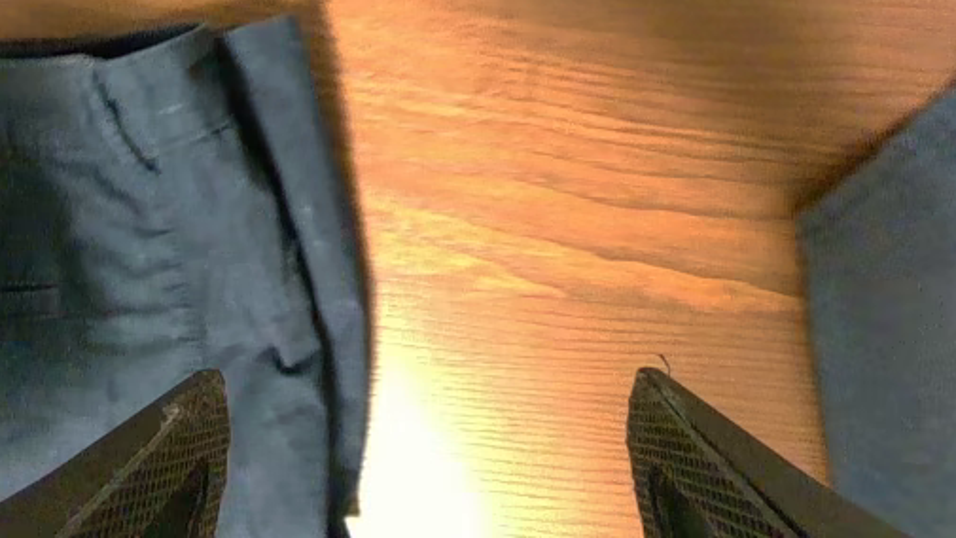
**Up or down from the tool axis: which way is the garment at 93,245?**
down

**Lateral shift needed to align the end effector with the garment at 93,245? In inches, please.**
5.8 in left

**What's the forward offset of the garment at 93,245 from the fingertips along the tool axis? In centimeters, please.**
16.4 cm

